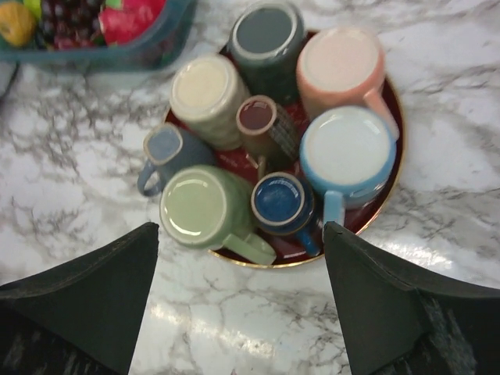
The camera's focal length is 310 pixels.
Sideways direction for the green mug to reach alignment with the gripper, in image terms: right.
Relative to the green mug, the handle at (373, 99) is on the right in the image.
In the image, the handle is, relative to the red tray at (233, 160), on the right.
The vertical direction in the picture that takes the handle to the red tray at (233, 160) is down.
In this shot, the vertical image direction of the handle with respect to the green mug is up.
